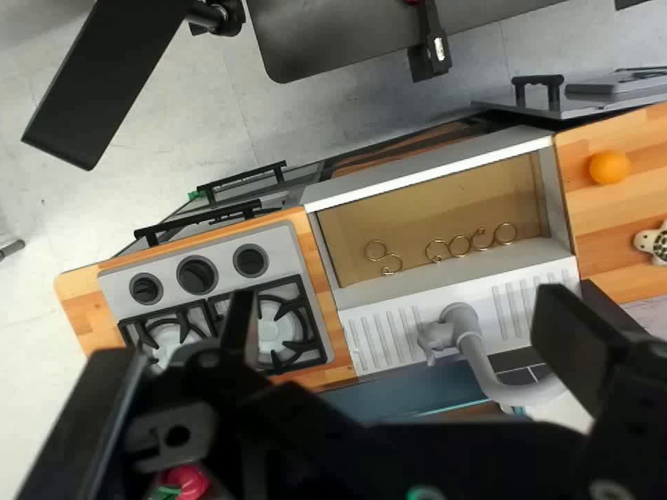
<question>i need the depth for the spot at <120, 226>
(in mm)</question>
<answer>1332 millimeters</answer>
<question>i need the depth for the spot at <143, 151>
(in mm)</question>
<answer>1267 millimeters</answer>
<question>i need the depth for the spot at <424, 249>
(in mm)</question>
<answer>800 millimeters</answer>
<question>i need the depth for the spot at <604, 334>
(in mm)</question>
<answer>129 millimeters</answer>
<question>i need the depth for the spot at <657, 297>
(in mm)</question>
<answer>751 millimeters</answer>
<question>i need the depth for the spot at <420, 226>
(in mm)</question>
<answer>785 millimeters</answer>
